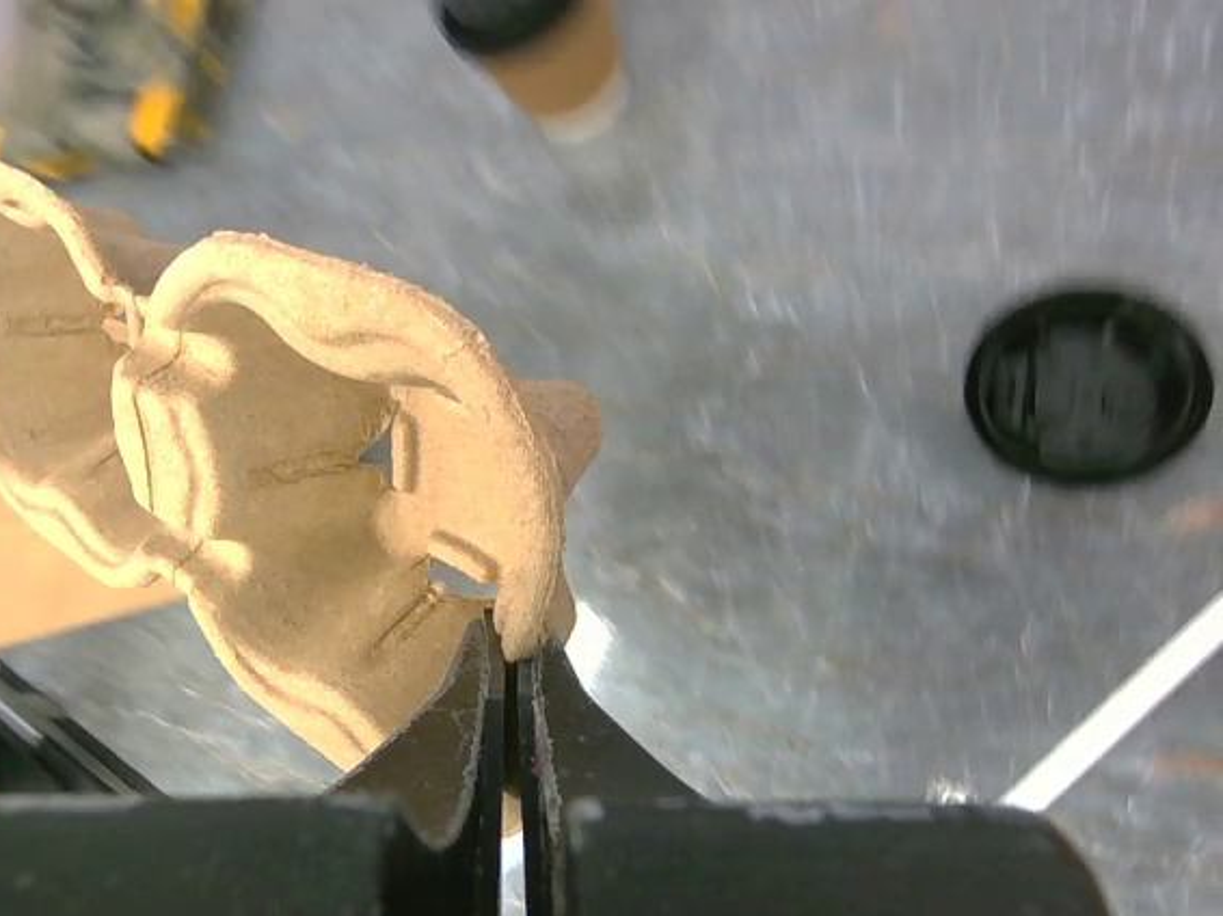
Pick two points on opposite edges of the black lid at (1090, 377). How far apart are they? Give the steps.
True span ~ 8.4 cm
Endpoints: (1090, 288), (1090, 482)
Span in the image = 482 - 288 = 194 px
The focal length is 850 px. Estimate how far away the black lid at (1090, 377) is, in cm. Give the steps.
Distance from the camera = focal length * true span / span in the image = 850 * 8.4 / 194 = 36.8 cm
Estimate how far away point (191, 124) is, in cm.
60.5
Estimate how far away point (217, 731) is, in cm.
52.6
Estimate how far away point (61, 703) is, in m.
0.58
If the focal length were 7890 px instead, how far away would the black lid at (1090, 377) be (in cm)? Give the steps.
Distance from the camera = focal length * true span / span in the image = 7890 * 8.4 / 194 = 341.6 cm
